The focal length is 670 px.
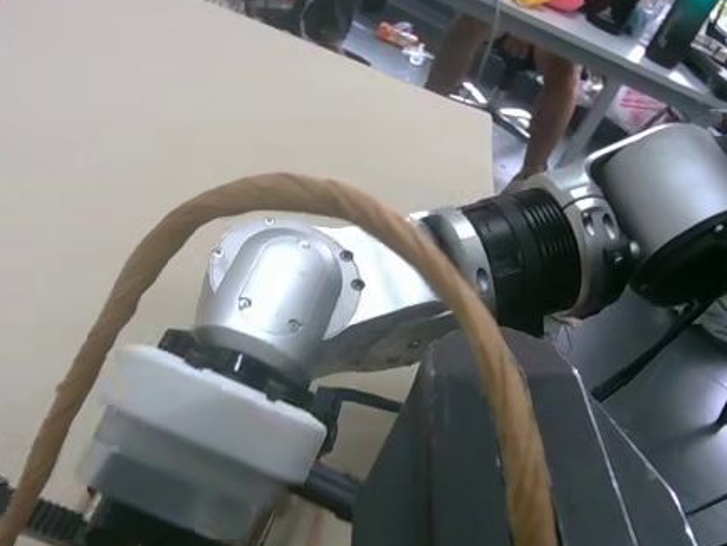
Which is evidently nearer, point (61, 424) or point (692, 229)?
point (61, 424)

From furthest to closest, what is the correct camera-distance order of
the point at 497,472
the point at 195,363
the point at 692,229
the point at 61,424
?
the point at 692,229 > the point at 195,363 > the point at 61,424 > the point at 497,472

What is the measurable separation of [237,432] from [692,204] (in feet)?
0.666

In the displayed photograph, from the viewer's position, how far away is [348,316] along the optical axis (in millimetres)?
231

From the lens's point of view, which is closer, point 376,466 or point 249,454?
point 376,466

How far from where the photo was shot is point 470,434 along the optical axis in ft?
0.210

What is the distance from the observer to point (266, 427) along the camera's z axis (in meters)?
0.166

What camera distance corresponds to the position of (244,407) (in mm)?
166

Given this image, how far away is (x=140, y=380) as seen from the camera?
164 mm

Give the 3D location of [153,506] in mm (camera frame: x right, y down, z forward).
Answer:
(-52, 58, 166)

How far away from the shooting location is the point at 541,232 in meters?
0.272

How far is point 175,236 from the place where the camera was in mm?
94

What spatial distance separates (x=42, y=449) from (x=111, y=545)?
0.055 m

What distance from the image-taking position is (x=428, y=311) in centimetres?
24.3

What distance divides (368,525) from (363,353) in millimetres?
188

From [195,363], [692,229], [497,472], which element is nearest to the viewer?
[497,472]

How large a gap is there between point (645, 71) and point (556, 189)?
3.548 feet

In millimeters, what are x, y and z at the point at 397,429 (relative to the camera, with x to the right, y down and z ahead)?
(4, 17, 72)

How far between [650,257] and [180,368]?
0.196 m

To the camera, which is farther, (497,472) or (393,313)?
(393,313)

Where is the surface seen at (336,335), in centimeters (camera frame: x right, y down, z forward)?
(-0.9, 2.1, 22.8)

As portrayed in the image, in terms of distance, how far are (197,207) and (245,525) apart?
0.363 ft

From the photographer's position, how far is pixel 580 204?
0.278 m
